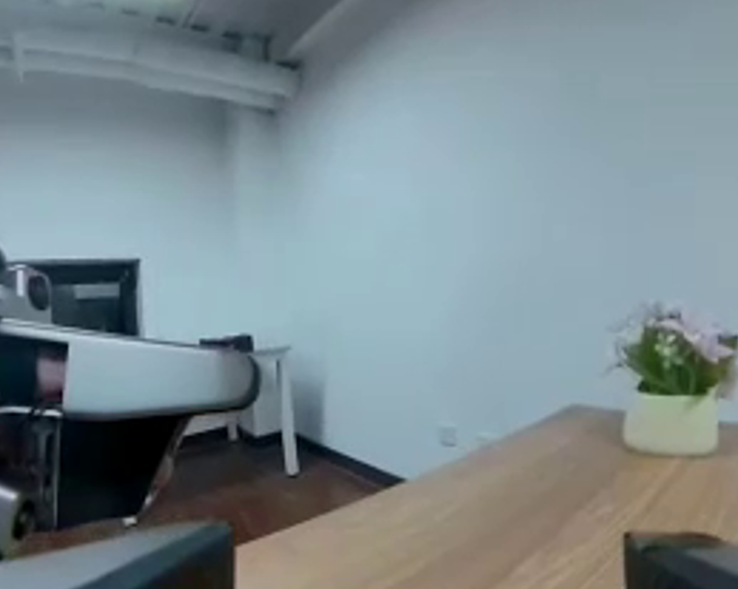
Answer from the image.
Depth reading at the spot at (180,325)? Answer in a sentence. That's 8.8 ft.
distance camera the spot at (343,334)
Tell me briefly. 7.1 ft or so.
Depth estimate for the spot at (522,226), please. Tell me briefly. Roughly 4.3 ft from the viewpoint.
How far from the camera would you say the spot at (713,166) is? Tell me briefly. 2.8 ft, roughly.
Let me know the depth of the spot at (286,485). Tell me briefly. 6.9 ft from the camera.
